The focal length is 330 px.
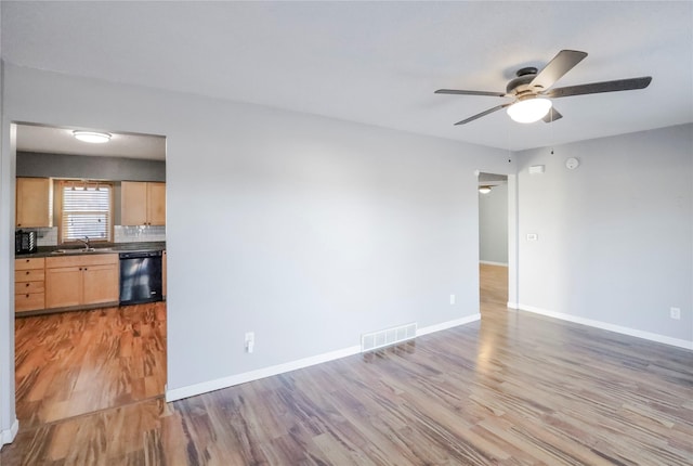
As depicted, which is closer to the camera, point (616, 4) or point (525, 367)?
point (616, 4)

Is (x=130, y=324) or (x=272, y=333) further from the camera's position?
(x=130, y=324)

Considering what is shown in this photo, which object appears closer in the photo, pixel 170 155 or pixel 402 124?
pixel 170 155

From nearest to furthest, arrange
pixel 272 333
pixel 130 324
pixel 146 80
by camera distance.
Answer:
pixel 146 80
pixel 272 333
pixel 130 324

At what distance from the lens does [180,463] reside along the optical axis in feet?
6.44

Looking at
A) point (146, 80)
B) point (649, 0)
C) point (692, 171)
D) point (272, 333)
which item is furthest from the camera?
point (692, 171)

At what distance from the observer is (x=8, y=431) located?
82.8 inches

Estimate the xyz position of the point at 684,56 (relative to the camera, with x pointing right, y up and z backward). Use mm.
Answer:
(2181, 1134, -2109)

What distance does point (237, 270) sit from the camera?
2.91 metres

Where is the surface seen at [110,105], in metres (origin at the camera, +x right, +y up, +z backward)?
(-1.75, 0.95, -2.43)

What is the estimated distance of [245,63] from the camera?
220 cm

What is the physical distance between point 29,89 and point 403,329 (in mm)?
3944

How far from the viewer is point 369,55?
210cm

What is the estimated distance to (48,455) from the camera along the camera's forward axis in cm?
201

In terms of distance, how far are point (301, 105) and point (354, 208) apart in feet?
3.86

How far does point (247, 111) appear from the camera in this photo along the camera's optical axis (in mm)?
2939

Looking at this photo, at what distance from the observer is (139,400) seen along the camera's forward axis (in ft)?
8.73

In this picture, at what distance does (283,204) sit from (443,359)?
2.29m

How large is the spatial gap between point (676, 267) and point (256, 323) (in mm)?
4707

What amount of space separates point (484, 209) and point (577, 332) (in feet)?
21.4

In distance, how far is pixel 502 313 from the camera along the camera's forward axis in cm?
505

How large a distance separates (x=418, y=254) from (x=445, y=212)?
73 cm

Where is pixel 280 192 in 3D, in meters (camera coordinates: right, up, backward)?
(-0.62, 0.39, -3.12)
